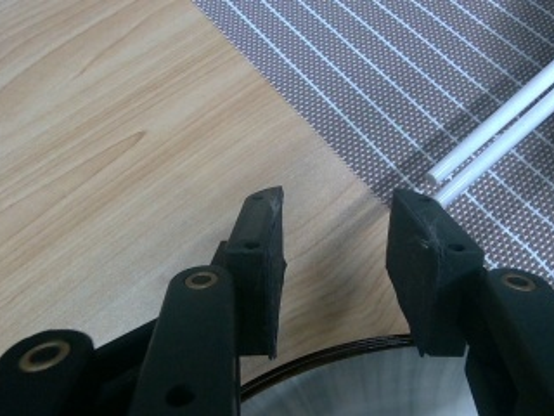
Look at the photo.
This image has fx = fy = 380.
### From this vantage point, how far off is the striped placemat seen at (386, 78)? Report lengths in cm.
Approximately 15.1 cm

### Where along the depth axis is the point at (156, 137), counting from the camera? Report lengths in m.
Approximately 0.155 m

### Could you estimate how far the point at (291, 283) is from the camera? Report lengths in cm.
Approximately 12.6 cm

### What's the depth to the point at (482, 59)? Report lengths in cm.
Approximately 14.9 cm

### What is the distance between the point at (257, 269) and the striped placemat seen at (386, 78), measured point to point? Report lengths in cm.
Approximately 11.1 cm

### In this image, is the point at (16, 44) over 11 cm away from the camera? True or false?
True

